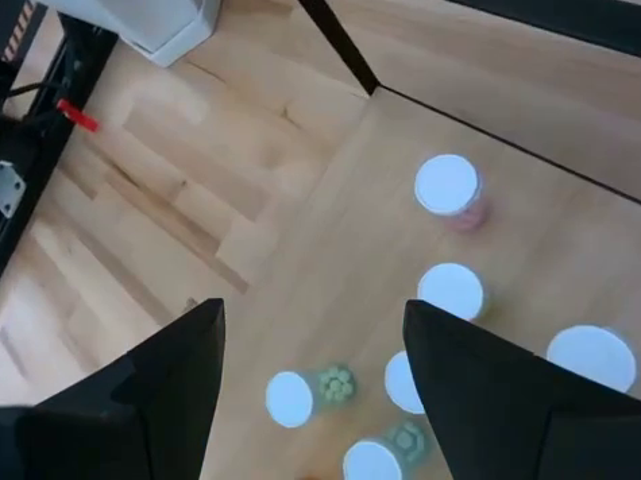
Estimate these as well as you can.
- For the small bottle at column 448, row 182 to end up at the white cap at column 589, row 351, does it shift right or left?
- right
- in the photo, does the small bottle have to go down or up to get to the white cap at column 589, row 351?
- down
